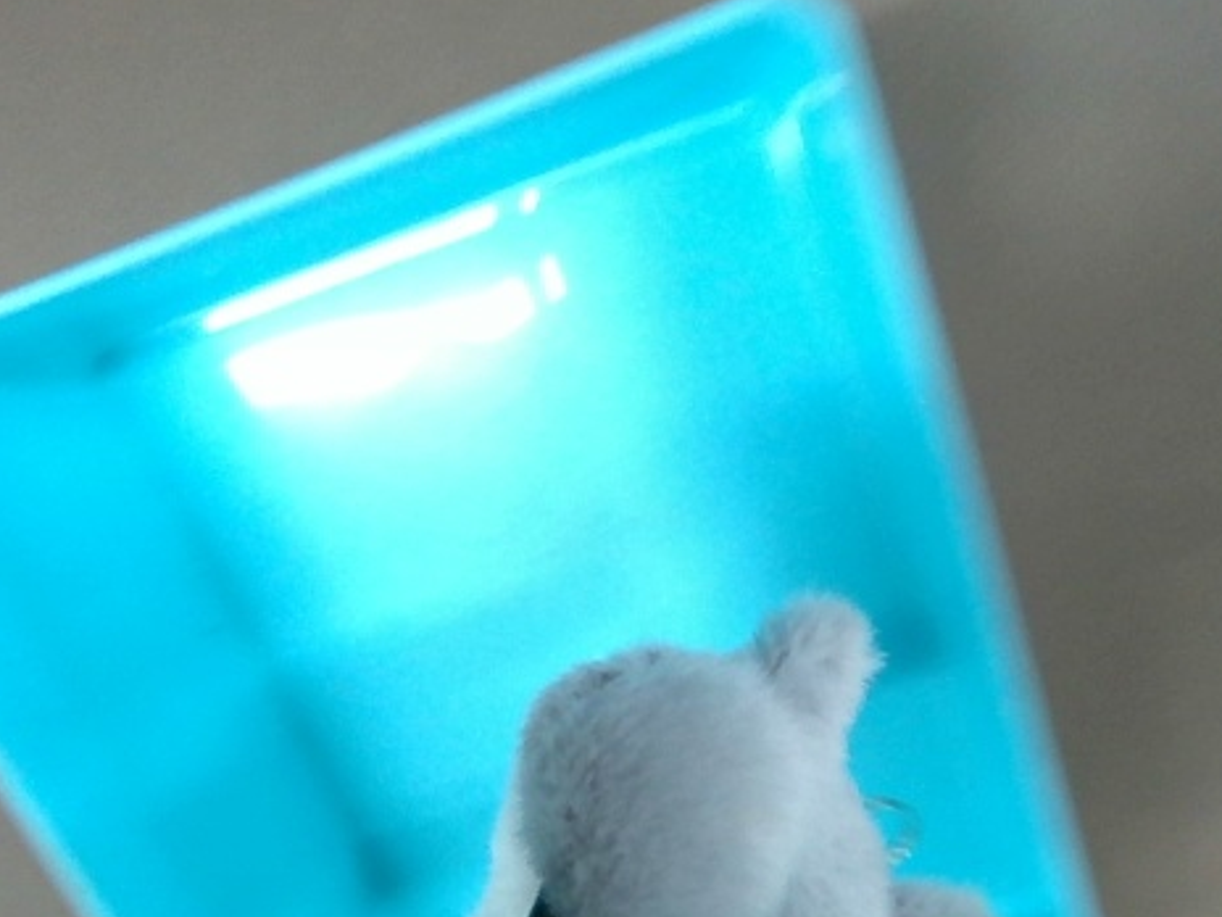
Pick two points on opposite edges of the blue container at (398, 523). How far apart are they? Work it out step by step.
Real size ~ 28.4 cm
Edge pixels: (1, 792), (994, 522)
Apparent size = sqrt((994 - 1)**2 + (792 - 522)**2) = 1029 px
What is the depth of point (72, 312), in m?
0.24
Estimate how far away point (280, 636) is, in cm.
34.0
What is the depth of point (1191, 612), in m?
0.34
